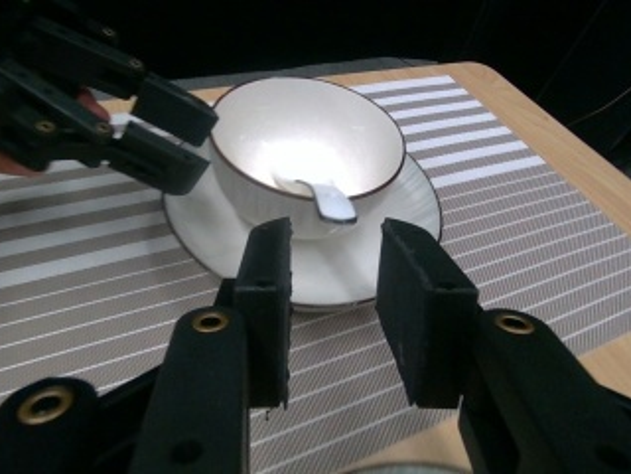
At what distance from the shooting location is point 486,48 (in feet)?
4.34

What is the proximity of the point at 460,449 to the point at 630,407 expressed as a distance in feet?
0.57

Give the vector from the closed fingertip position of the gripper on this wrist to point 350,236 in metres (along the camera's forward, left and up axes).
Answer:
(0.179, -0.020, 0.007)

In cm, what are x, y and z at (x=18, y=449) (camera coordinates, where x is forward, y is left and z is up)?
(4.7, 3.4, -2.4)

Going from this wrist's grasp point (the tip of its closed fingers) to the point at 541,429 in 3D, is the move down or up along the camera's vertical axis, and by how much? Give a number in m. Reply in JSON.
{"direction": "down", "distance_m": 0.016}

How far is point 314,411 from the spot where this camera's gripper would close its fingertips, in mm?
133

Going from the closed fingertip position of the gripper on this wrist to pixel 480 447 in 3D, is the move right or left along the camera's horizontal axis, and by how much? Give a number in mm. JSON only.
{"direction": "right", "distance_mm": 23}

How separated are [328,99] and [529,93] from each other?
121.9 cm

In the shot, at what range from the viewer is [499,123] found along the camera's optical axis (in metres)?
0.43

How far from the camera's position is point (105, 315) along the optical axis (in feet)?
0.76

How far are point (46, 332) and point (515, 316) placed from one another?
23.1 cm

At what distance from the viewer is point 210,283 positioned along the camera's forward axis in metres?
0.26

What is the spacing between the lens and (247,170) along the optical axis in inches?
10.72

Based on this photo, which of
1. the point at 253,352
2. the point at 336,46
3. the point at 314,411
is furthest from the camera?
the point at 336,46

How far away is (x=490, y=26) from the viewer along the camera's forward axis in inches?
49.92

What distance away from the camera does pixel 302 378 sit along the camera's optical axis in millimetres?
228

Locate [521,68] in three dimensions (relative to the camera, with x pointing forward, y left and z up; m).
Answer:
(1.286, -0.604, 0.497)

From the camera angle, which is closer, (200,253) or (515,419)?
(515,419)

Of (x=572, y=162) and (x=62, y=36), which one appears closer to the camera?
(x=62, y=36)

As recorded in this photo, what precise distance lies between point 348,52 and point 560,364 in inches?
58.02

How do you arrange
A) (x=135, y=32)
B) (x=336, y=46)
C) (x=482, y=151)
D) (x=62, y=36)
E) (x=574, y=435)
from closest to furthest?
1. (x=574, y=435)
2. (x=62, y=36)
3. (x=482, y=151)
4. (x=135, y=32)
5. (x=336, y=46)

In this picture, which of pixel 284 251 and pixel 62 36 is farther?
pixel 62 36

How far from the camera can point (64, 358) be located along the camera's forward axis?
21.2cm

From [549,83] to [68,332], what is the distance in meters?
1.37

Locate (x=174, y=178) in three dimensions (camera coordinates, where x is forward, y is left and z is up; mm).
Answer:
(189, 63, 26)

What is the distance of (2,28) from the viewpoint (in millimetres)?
160

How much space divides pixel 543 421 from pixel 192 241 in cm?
22.0
